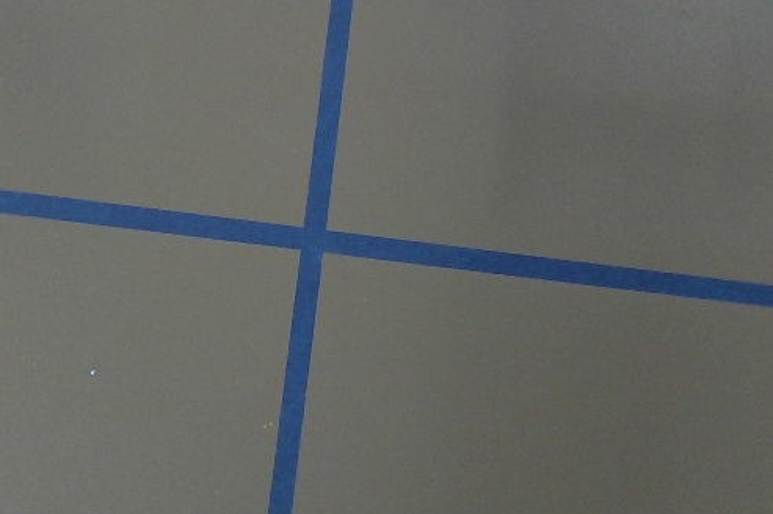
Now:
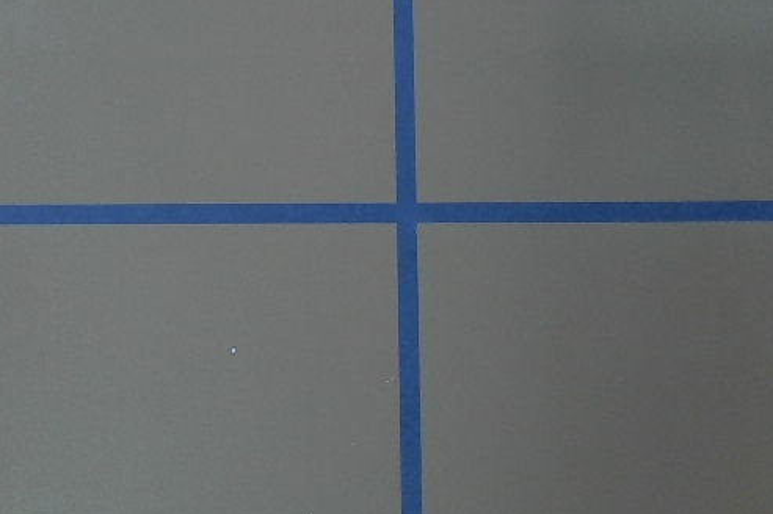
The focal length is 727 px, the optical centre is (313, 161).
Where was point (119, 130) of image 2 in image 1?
out of view
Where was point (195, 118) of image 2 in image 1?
[85, 99]
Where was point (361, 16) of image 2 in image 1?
[293, 10]
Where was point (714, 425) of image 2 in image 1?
[608, 510]
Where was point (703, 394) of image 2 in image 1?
[602, 475]
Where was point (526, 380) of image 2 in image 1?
[418, 440]
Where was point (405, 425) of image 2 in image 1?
[278, 477]
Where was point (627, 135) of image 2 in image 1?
[564, 186]
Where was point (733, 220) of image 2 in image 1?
[660, 292]
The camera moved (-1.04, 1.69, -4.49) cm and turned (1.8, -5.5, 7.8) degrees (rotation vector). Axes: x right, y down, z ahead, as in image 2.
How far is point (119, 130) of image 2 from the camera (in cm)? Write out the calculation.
Same point in image 1: out of view, so can't triangulate
Depth by eye ≈ 37.1 cm
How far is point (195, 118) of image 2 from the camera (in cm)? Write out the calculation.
Same point in image 1: (85, 99)
Lens distortion: small
With the camera's turn undone = (85, 99) rotated by (-1.8, 5.5, -7.8) degrees = (155, 149)
Parallax in x = 155 - 195 = -40 px
Pixels from centre = 155 - 313 = -158 px
Depth = (focal length * move right - pixels from centre * move ahead) / parallax = (727 * (-1.04) - (-158) * (-4.49)) / (-40) = (-756.08 - 709.42) / (-40) = -1465.5 / (-40) = 36.6 cm
